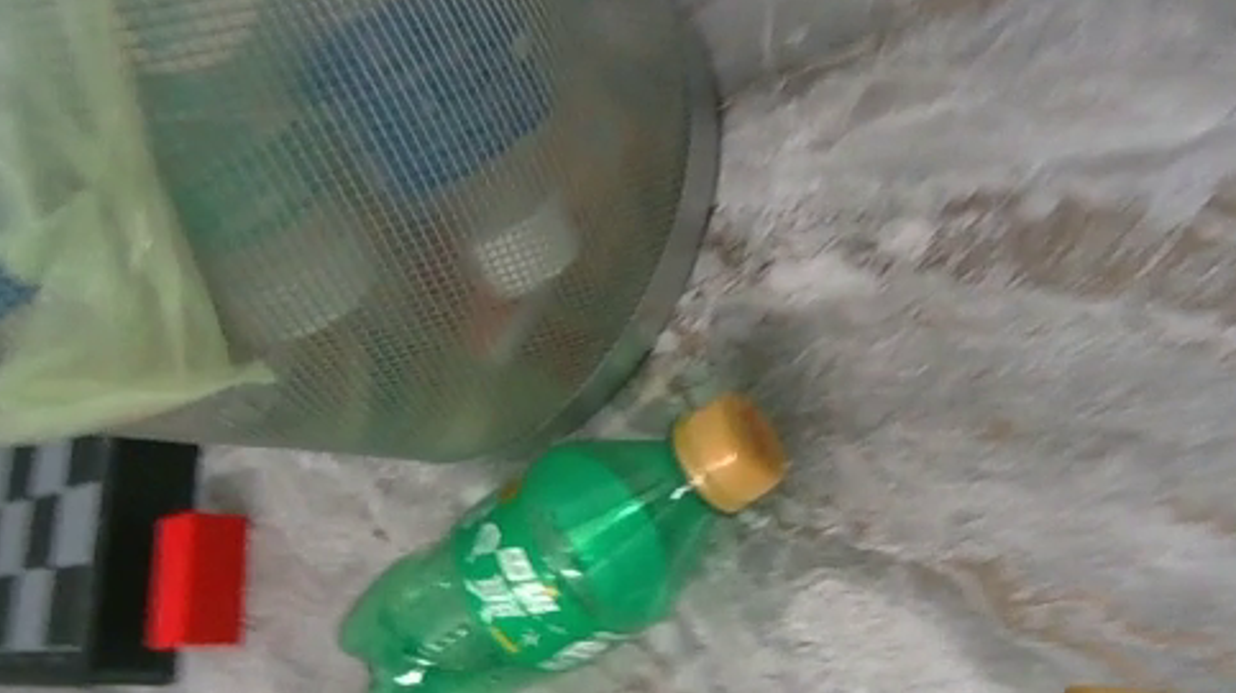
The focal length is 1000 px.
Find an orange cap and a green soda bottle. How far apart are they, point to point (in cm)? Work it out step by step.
Orange cap: pixel (725, 443), depth ~ 26.9 cm
Green soda bottle: pixel (579, 556), depth ~ 27.8 cm
Gap in the image plane ~ 5.1 cm
Depth gap = 27.8 - 26.9 = 0.9 cm
Distance = sqrt(gap in the image plane**2 + depth gap**2) = sqrt(5.1**2 + 0.9**2) = 5.2 cm
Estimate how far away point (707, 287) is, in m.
0.34
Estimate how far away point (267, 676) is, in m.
0.45
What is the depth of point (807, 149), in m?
0.33
